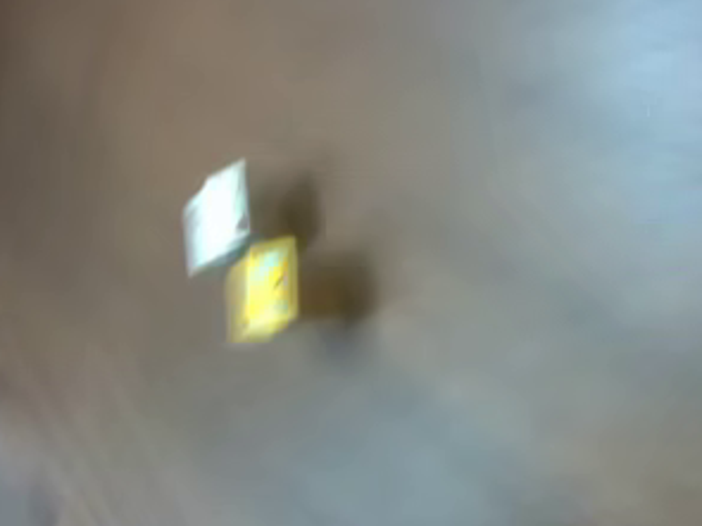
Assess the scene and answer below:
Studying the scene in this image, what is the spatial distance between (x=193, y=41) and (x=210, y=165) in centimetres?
6.3

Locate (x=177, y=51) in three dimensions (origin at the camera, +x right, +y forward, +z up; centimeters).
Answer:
(-8.2, 40.3, 10.3)

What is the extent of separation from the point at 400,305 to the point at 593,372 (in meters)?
0.082

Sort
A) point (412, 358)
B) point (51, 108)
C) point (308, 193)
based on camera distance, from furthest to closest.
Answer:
1. point (51, 108)
2. point (308, 193)
3. point (412, 358)

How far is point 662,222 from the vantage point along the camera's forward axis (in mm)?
202

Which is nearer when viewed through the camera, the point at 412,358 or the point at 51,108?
the point at 412,358

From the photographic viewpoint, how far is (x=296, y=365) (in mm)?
319

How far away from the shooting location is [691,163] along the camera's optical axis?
0.644 ft

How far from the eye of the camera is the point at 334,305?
0.956 feet

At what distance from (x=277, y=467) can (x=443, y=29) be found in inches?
7.31

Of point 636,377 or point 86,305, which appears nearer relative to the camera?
point 636,377

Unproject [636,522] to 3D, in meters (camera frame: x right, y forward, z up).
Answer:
(0.079, 0.202, -0.072)

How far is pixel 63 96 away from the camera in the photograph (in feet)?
1.653

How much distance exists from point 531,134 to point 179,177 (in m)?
0.210

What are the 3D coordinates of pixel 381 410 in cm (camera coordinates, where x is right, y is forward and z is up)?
(1.2, 28.0, -5.4)

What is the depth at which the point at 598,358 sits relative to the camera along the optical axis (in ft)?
0.703

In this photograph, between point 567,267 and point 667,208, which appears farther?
point 567,267

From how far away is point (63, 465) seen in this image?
484mm

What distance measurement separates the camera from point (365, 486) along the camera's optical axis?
0.938 ft

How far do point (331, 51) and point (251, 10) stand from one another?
0.062 metres

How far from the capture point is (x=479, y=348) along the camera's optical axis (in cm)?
24.8

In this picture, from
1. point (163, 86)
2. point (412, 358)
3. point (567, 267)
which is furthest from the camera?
point (163, 86)

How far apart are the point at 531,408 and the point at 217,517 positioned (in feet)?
0.608
